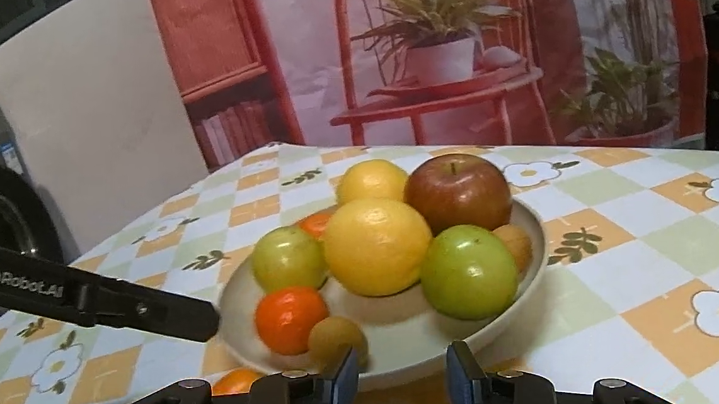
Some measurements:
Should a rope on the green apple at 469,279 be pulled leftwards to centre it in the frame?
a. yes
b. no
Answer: a.
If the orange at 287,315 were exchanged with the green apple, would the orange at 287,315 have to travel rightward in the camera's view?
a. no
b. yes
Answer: b.
